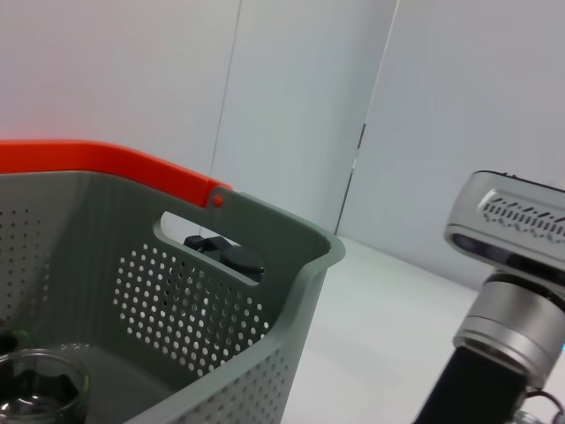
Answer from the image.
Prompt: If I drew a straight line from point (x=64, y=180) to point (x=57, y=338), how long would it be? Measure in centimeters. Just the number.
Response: 14.3

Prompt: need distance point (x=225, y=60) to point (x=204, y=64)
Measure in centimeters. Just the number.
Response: 3.4

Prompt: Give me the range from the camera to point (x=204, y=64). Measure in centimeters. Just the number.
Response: 54.6

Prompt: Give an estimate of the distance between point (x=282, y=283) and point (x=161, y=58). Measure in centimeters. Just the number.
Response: 24.7

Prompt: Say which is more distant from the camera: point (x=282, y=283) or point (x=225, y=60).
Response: point (x=225, y=60)

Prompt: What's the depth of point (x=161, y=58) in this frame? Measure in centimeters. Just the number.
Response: 49.7

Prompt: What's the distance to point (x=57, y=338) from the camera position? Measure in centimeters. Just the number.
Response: 47.3

